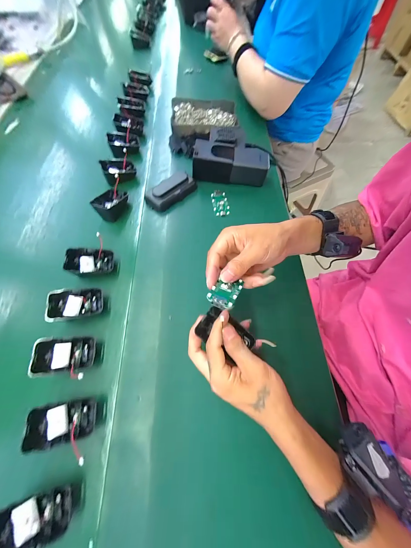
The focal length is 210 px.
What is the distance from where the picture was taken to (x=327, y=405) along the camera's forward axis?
0.906ft

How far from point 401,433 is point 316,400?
0.559ft

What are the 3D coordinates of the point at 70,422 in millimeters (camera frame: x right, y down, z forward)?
(-166, 183, 271)

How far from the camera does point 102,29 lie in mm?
1195

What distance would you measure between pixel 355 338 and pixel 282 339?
137 mm

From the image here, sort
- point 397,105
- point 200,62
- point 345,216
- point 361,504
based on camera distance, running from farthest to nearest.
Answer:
point 397,105 → point 200,62 → point 345,216 → point 361,504

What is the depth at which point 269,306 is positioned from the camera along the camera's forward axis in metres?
0.35

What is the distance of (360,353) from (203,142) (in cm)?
49.1

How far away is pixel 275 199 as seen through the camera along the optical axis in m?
0.44

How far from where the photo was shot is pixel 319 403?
280 millimetres

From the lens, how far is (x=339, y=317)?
1.235ft

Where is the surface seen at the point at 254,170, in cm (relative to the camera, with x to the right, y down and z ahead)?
(10.2, -21.2, 40.6)

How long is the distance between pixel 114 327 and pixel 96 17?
185.8cm

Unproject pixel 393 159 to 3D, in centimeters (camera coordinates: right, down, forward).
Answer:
(26.5, -16.1, 26.8)

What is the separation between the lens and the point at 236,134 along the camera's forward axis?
441mm

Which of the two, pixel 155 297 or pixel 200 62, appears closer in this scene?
pixel 155 297

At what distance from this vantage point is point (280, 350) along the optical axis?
0.33m

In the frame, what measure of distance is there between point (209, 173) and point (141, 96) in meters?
0.37

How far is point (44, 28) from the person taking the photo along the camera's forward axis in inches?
31.08

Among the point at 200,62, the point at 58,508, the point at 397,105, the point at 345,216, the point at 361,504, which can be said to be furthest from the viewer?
the point at 397,105

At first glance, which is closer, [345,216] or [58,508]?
[58,508]

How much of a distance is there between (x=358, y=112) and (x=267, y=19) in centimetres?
199.2
